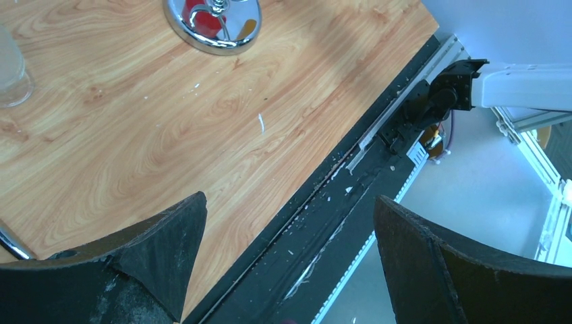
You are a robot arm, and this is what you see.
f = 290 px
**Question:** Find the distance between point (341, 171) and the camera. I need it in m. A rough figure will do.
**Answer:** 0.49

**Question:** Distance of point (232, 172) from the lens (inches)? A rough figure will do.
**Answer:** 16

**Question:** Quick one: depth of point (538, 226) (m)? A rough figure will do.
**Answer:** 0.72

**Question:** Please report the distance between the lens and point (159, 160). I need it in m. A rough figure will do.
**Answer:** 0.37

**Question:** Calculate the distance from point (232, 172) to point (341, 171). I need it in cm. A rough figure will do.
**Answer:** 19

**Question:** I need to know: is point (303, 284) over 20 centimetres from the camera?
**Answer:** yep

